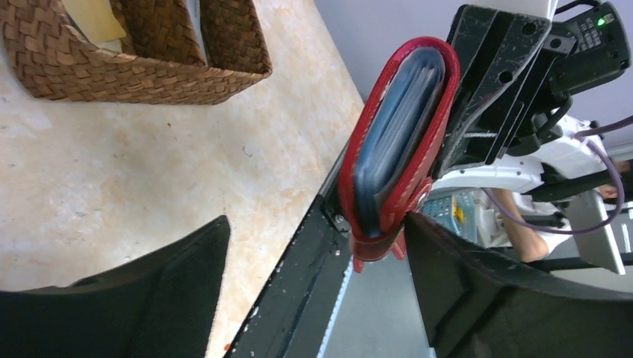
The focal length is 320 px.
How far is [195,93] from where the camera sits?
0.995 feet

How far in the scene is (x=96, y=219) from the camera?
0.796 feet

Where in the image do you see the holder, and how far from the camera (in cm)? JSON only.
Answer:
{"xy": [395, 141], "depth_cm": 12.5}

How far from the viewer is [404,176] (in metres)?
0.127

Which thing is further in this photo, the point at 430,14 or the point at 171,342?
the point at 430,14

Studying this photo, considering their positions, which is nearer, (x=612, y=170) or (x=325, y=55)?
(x=612, y=170)

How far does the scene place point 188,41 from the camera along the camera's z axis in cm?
26.4

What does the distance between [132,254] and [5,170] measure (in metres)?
0.098

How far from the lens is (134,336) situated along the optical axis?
7.5 cm

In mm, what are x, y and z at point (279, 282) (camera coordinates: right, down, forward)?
(-44, 122, 383)

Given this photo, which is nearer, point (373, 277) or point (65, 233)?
point (65, 233)

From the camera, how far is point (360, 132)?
12.4 centimetres

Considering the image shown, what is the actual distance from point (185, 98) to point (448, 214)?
2.252ft

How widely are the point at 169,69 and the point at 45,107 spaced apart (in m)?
0.091

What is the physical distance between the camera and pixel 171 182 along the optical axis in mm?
301

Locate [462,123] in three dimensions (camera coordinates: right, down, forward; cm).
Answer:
(8.8, -3.3, 19.3)

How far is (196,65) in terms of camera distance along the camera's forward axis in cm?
25.6

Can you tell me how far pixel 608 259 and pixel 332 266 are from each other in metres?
0.843
